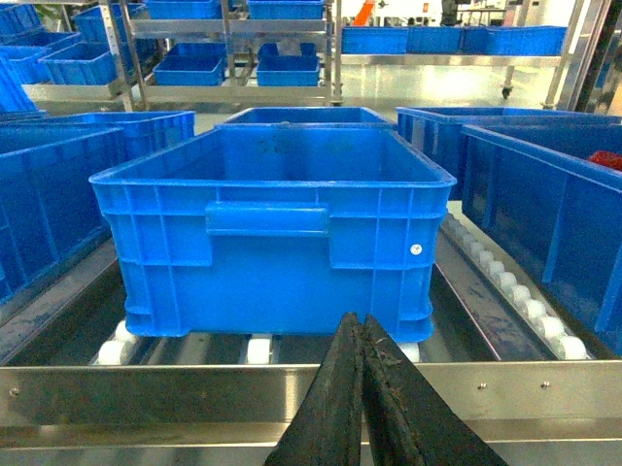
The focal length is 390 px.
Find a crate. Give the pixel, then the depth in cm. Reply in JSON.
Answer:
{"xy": [281, 223], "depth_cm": 32.3}

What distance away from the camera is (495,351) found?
0.385 metres

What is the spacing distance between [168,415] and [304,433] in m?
0.325

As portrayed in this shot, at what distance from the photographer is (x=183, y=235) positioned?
0.352m

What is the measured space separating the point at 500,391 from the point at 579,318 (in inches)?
6.35

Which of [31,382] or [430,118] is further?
[430,118]

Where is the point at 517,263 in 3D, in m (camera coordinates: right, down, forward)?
(0.312, 0.037, 0.601)

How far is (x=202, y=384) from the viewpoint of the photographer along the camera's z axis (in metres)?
0.323

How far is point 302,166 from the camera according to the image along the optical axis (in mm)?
759

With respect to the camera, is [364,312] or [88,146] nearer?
[364,312]

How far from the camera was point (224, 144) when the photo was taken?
737 mm

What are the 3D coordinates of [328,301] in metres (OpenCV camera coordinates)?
(0.010, 0.059, 0.369)

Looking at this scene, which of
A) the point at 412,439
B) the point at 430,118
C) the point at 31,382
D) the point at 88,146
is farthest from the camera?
the point at 430,118

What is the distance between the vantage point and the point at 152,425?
0.341 m

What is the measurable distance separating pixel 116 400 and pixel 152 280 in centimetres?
11.0

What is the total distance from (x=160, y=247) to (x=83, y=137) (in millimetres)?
380

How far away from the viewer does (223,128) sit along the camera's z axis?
0.737m

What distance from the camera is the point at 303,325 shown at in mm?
386
